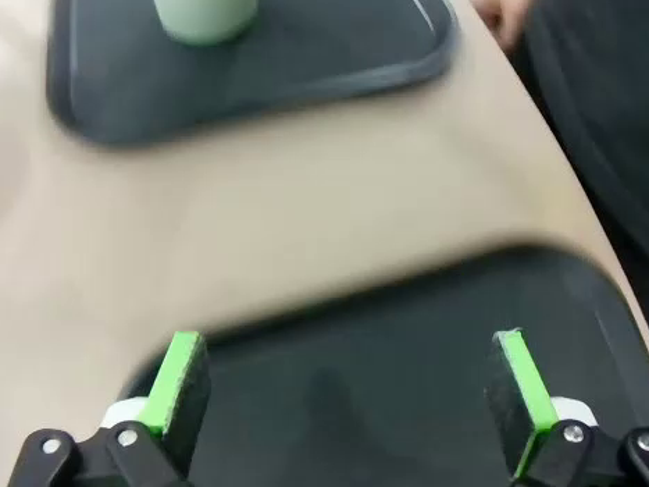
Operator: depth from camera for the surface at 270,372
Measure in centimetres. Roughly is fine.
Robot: ~22 cm
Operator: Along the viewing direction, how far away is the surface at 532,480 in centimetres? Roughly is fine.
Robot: ~8 cm
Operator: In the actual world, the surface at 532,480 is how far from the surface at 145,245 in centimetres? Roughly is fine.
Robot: ~22 cm
